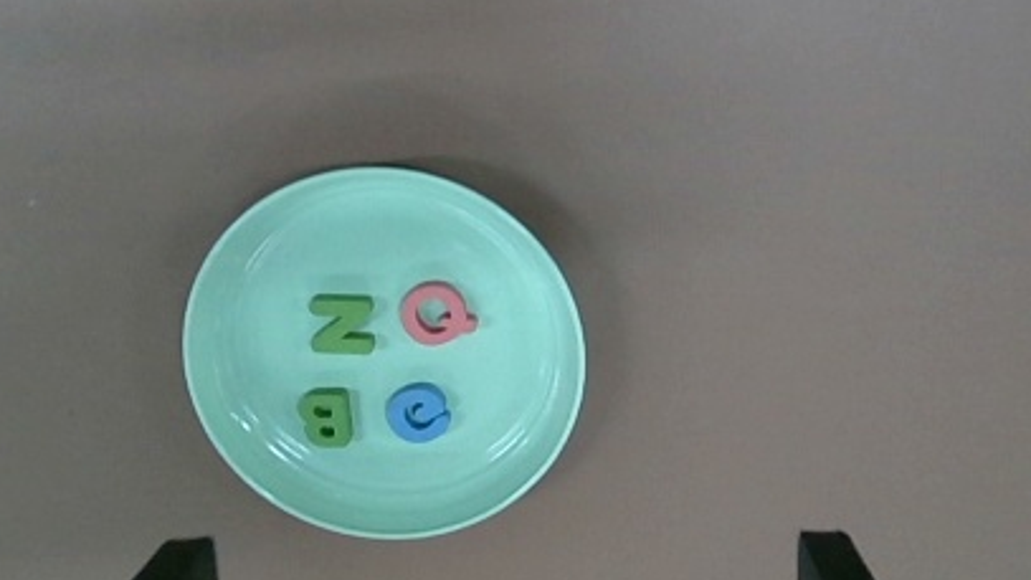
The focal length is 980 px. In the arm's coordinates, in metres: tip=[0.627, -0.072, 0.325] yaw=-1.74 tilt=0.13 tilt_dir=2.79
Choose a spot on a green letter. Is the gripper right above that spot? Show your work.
Green letter: at (350, 310)
Spot straight below the gripper: (559, 156)
Offset right in the picture ≈ -0.107 m
Offset up in the picture ≈ -0.076 m
Picture right, in the arm's axes = (cos(yaw), sin(yaw)) = (cos(-1.74), sin(-1.74)) = (-0.168, -0.986)
Picture up, in the arm's axes = (-sin(yaw), cos(yaw)) = (0.986, -0.168)
Move = offset right × picture right + offset up × picture up = -0.107 × (-0.168, -0.986) + (-0.076) × (0.986, -0.168) = (-0.057, 0.118) m
New position = tip + move = (0.627, -0.072) + (-0.057, 0.118) = (0.570, 0.046) m
Distance to move = √((-0.057)² + 0.118²) = 0.131 m
Lined up (within 0.02 m)? 0.131 ≥ 0.02, so no
